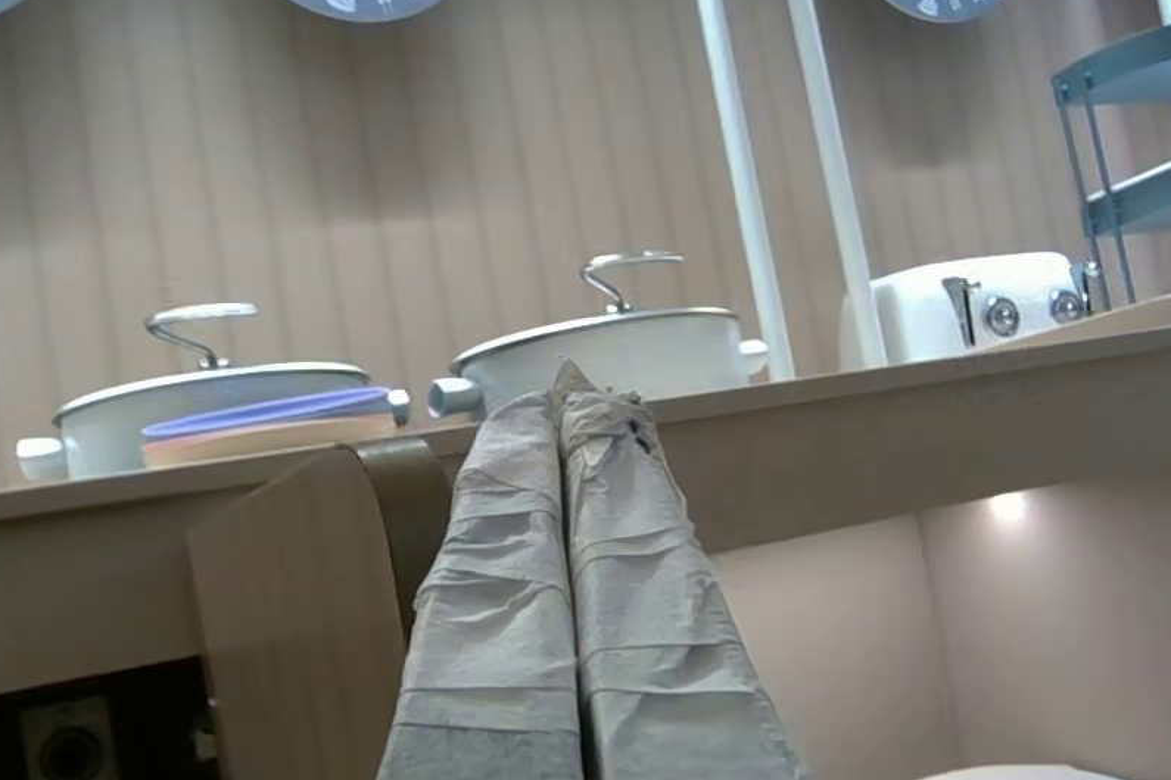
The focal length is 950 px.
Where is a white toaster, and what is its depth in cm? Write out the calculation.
Pixel: (969, 303)
Edge pixels: (880, 323), (1085, 279)
Size in pixels = √((1085 − 880)² + (323 − 279)²) = 210 px
Physical size ≈ 27.6 cm
Distance = focal length × physical size / size in pixels = 950 × 27.6 / 210 = 124.9 cm
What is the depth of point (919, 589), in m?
1.100
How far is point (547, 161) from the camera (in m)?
1.400
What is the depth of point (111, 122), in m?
1.236
